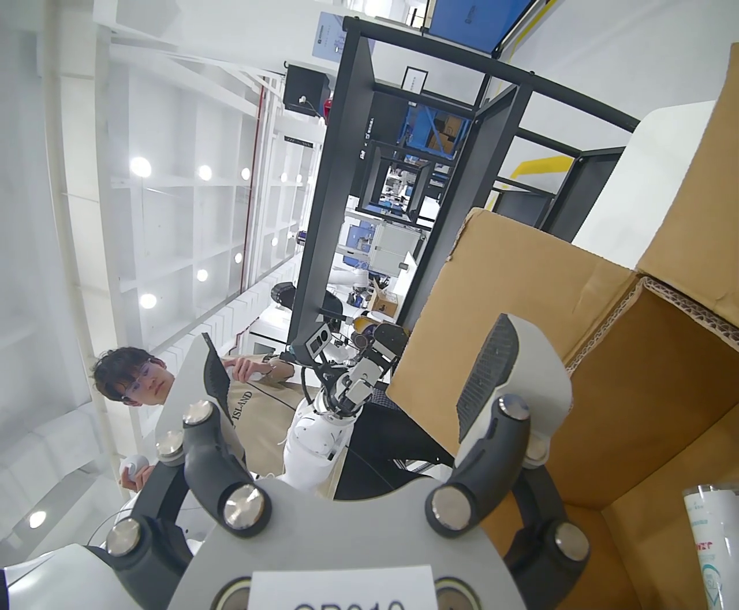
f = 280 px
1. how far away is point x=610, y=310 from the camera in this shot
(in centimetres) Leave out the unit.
17.6
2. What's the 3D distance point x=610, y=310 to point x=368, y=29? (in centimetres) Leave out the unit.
61.6
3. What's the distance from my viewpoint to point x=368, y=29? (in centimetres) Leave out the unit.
48.6
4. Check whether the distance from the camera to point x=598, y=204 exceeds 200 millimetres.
yes
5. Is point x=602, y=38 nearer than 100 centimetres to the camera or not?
no
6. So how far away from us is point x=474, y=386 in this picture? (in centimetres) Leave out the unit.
9.3
